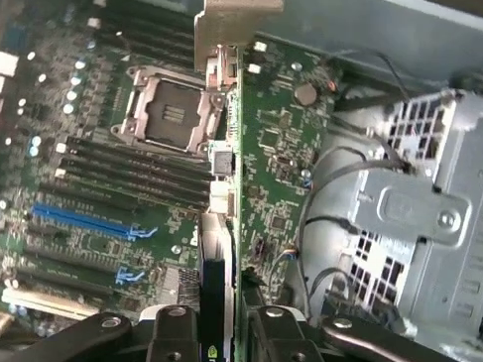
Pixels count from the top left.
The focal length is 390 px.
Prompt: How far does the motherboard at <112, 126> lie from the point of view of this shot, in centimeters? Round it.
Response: Around 36 cm.

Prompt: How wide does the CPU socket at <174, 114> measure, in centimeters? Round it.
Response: Around 8 cm.

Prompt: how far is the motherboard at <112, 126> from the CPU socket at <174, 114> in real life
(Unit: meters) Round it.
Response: Around 0.06 m.

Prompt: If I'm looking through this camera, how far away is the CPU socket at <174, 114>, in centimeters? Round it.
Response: Around 36 cm.

